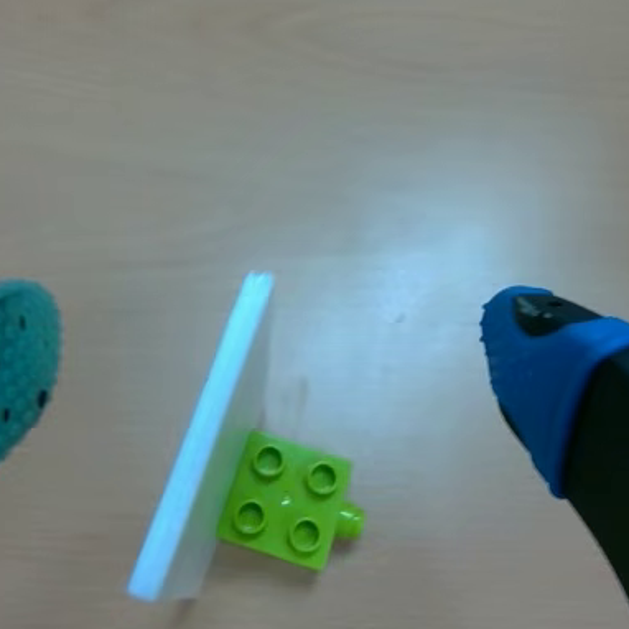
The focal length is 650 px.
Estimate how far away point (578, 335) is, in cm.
9.4
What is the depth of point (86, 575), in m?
0.195
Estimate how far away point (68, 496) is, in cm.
20.3
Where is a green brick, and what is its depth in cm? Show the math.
Position in the image: (285, 511)
Edges: (280, 557), (315, 450)
Span in the image = sqrt((315 - 280)**2 + (557 - 450)**2) = 113 px
True span ~ 3.1 cm
Depth = focal length * true span / span in the image = 650 * 3.1 / 113 = 17.8 cm
